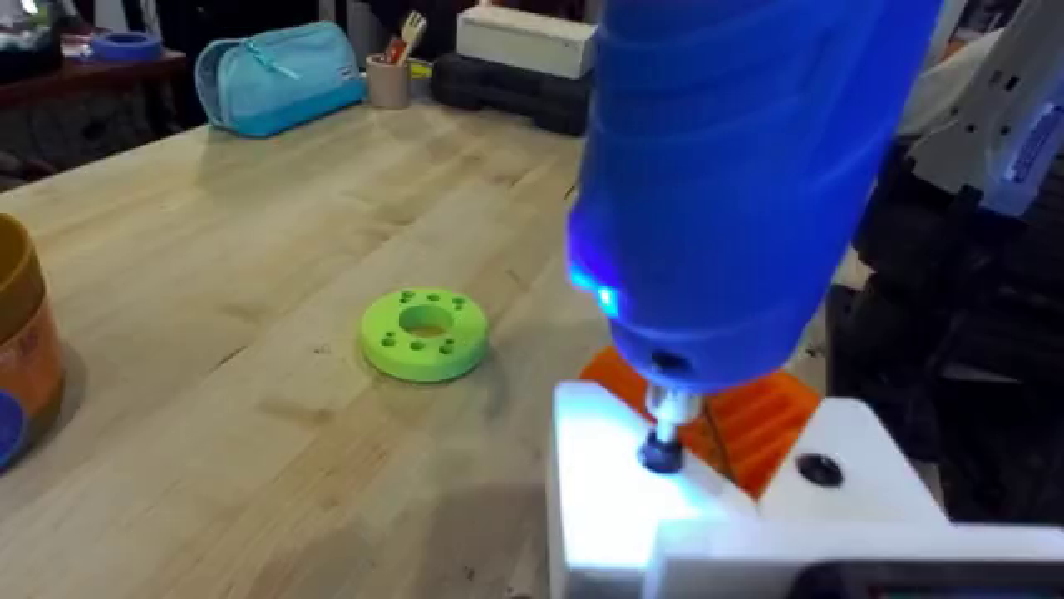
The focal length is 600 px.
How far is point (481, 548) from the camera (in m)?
0.32
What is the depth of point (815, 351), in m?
0.49
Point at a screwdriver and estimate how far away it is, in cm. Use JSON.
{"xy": [730, 183], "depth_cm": 8.1}
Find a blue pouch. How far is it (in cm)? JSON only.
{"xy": [280, 75], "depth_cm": 70.4}
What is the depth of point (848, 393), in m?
0.43
